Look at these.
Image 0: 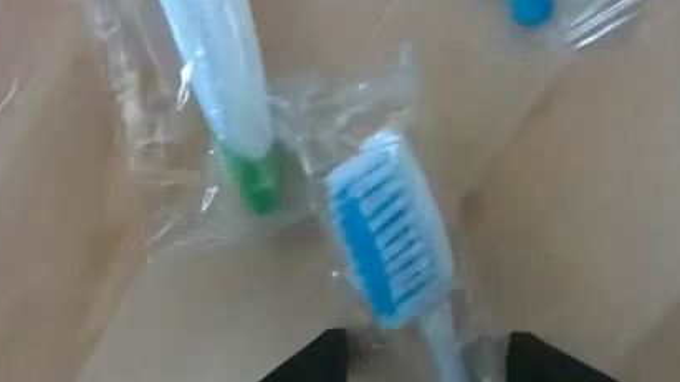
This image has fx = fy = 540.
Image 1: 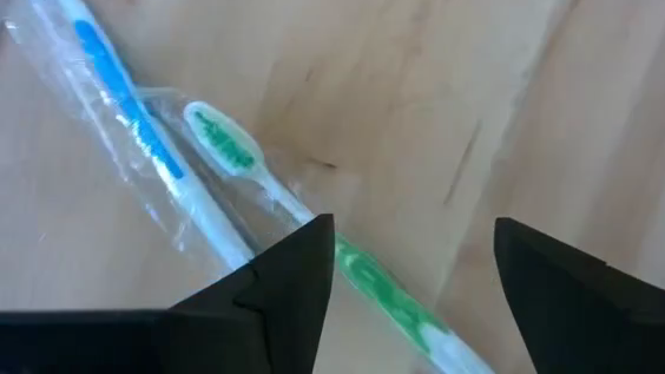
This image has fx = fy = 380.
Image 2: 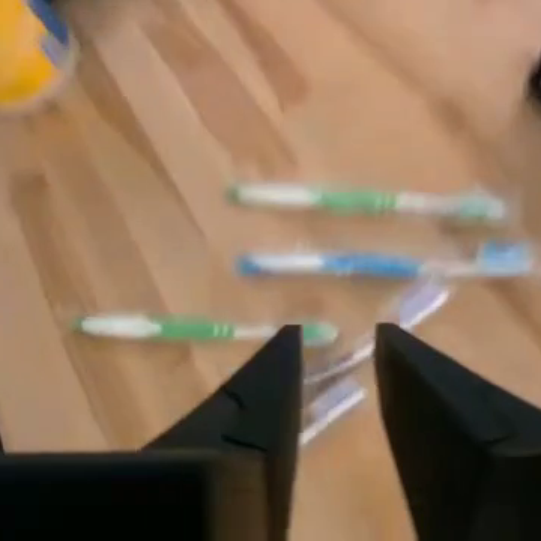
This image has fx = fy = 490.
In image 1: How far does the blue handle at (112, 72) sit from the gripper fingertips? 11.2 cm
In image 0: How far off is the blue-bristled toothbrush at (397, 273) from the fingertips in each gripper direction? 0.6 cm to the left, then 2.0 cm up, then 0.6 cm back
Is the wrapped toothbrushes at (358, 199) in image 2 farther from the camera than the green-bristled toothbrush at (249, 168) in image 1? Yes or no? Yes
